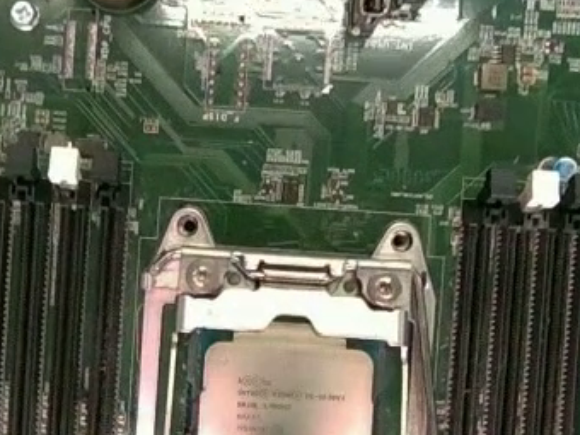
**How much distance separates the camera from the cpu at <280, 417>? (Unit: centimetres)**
~16.9 centimetres

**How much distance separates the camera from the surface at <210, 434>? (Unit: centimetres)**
~16.7 centimetres

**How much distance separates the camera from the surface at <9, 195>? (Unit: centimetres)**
~16.4 centimetres

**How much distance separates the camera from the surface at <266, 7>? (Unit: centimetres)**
~18.0 centimetres

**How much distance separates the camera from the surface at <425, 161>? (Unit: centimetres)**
~18.2 centimetres

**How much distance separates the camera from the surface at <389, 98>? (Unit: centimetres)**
~18.2 centimetres

